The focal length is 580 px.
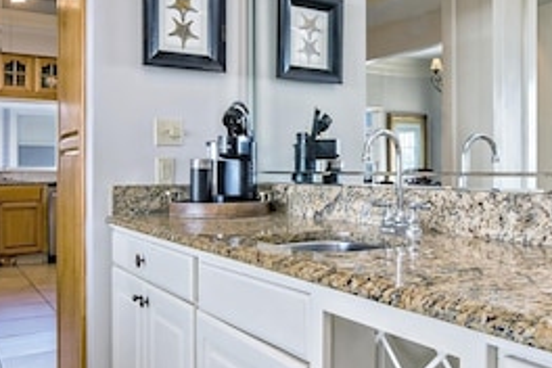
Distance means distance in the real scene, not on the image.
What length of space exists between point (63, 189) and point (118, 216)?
1.65ft

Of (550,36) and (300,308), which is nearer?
(300,308)

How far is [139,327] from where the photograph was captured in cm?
195

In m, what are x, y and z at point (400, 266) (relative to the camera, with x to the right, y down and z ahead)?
(0.23, 0.15, 1.04)

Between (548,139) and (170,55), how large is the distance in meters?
1.56

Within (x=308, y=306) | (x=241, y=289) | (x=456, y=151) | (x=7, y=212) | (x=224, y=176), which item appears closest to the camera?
(x=308, y=306)

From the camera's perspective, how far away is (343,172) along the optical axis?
2.15 meters

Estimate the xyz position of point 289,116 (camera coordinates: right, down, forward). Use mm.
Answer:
(71, -292, 2477)

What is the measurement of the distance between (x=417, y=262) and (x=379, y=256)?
0.10m

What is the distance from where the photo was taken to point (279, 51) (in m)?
2.48

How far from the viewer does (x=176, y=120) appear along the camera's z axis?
2437 mm

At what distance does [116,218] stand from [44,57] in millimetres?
4951

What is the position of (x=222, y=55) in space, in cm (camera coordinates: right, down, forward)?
(-21, -55, 249)

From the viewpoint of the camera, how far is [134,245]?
6.62ft

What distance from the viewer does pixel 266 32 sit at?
8.30 ft

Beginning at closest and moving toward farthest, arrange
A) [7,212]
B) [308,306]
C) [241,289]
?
[308,306] < [241,289] < [7,212]

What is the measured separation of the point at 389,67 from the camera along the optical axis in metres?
1.92

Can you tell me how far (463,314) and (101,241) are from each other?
1.81 metres

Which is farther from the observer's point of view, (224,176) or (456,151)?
(224,176)

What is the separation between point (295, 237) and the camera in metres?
1.69

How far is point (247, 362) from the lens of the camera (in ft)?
4.18

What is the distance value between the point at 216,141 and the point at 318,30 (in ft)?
1.98
